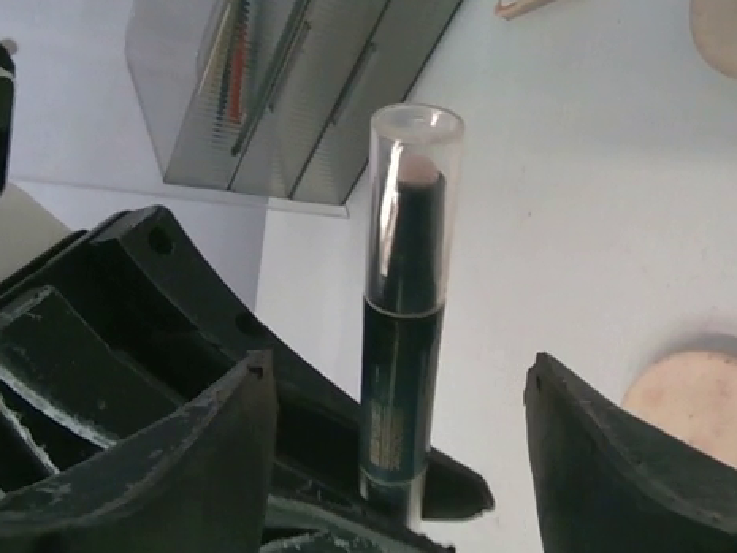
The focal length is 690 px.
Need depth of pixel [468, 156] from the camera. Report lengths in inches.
18.3 inches, roughly.
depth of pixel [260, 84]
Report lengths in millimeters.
Roughly 472 millimeters from the viewpoint.
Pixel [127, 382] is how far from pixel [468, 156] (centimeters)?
Around 34.6 centimeters.
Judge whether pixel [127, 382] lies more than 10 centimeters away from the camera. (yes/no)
yes
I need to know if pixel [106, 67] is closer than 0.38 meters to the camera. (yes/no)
no
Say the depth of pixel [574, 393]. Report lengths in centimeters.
The depth is 11.4 centimeters.
